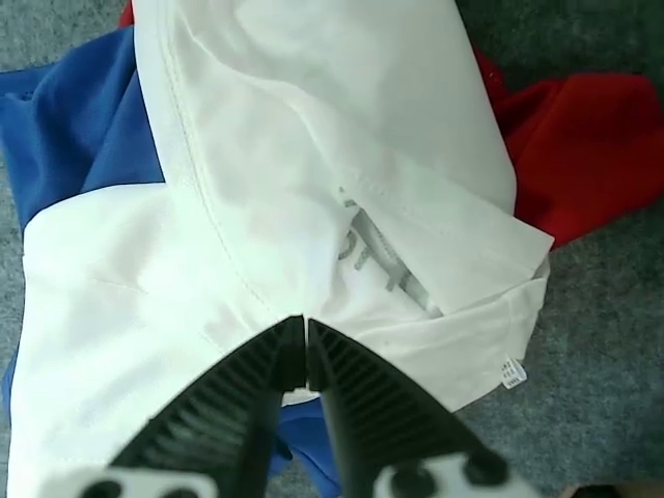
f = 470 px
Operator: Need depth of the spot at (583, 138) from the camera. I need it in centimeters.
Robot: It's roughly 17.5 centimeters from the lens.
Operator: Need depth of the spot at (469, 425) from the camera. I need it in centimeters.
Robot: It's roughly 23.5 centimeters from the lens.
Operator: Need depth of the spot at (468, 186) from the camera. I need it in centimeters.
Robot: It's roughly 16.4 centimeters from the lens.
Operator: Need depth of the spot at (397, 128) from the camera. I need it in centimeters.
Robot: It's roughly 16.6 centimeters from the lens.
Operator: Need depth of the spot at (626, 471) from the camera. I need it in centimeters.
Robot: It's roughly 22.7 centimeters from the lens.
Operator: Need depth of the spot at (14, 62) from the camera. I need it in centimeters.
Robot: It's roughly 22.6 centimeters from the lens.
